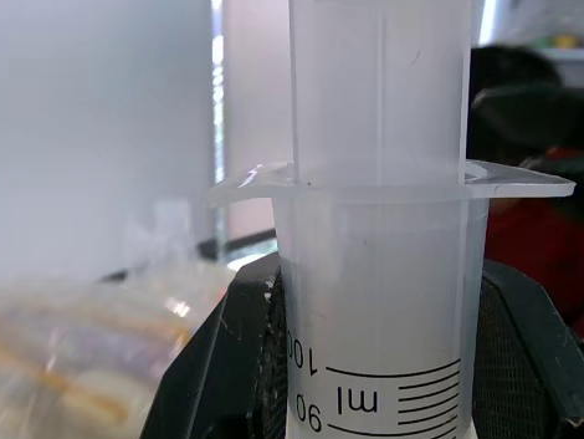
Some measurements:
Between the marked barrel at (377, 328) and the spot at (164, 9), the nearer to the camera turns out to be the marked barrel at (377, 328).
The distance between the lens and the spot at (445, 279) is 7 centimetres.
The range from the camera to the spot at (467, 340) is 8 centimetres.
